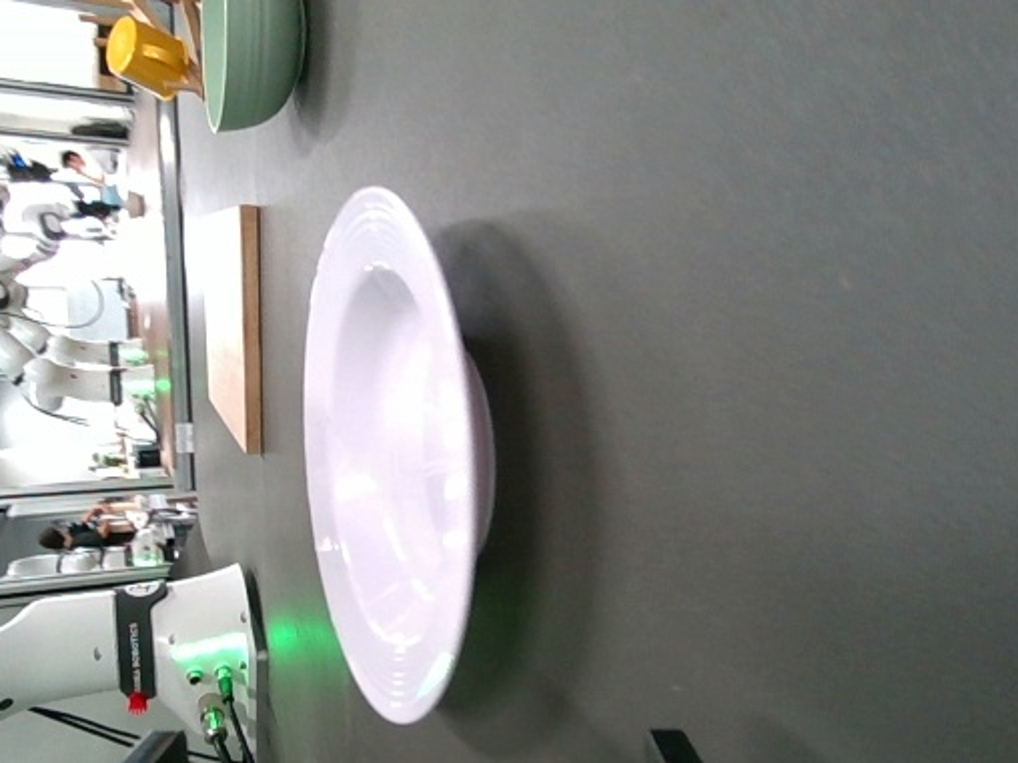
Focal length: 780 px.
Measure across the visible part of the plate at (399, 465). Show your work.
Physical size ≈ 19.4 cm
Edges: (383, 190), (416, 719)
Size in the image = √((416 − 383)² + (719 − 190)²) = 530 px
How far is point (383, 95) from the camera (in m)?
0.380
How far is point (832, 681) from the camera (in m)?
0.158
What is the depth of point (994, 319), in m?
0.125
